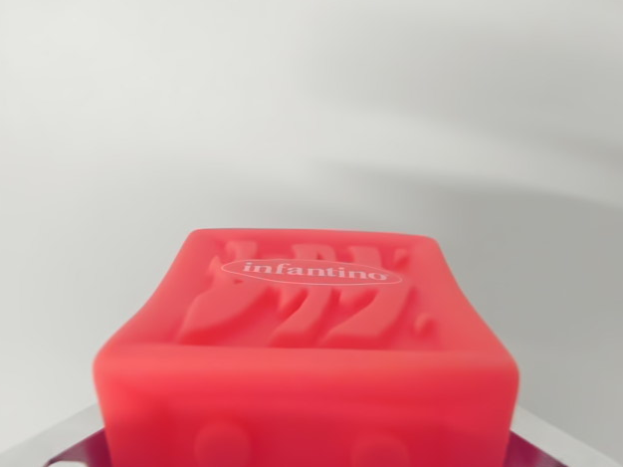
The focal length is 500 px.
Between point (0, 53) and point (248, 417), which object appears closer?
point (248, 417)

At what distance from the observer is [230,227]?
220 mm

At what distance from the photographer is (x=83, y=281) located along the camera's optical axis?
0.751 feet

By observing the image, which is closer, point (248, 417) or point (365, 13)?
point (248, 417)

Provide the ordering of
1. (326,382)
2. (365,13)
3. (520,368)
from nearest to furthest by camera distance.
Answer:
(326,382) < (365,13) < (520,368)

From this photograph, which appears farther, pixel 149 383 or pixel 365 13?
pixel 365 13

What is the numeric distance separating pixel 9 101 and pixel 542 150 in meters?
0.219

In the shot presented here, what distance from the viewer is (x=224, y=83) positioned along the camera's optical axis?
0.669 feet

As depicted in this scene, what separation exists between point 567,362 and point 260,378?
215mm

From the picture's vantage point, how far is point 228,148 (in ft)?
0.693

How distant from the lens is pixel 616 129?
8.12 inches

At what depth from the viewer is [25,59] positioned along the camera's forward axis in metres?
0.202

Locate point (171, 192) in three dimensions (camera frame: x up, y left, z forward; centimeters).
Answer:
(1.7, 6.0, 21.7)

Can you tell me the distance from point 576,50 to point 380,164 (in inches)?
3.45

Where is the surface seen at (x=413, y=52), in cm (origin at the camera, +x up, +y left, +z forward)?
(7.1, -4.0, 19.9)

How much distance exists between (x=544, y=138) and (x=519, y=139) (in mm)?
11

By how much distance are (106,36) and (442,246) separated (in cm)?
16.2

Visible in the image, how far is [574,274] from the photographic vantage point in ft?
0.736

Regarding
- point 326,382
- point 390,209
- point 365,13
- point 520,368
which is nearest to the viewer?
point 326,382

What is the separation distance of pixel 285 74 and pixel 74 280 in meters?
0.130

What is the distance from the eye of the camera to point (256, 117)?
0.207 m

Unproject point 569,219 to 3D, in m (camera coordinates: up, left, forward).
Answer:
(0.006, -0.112, 0.217)

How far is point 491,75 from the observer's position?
20.1cm
